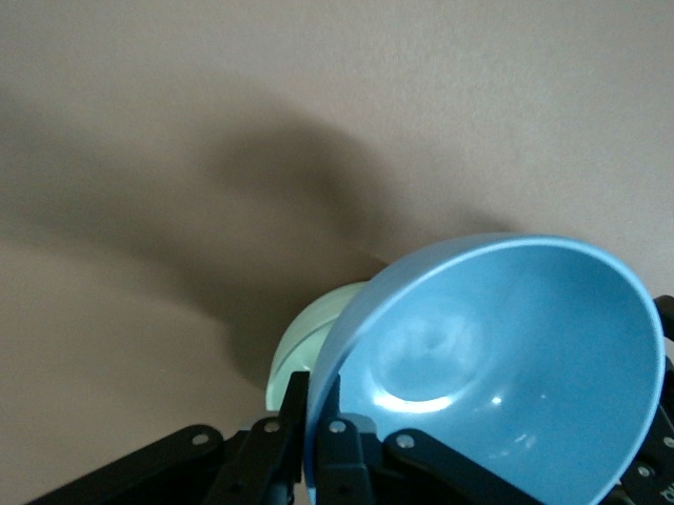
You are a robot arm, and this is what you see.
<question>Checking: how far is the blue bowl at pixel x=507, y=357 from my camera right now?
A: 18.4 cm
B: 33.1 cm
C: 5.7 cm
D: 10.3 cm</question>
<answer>A</answer>
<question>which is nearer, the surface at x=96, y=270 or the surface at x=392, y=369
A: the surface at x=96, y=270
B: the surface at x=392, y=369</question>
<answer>B</answer>
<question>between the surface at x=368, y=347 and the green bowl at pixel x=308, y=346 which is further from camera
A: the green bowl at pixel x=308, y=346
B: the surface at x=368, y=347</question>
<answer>A</answer>
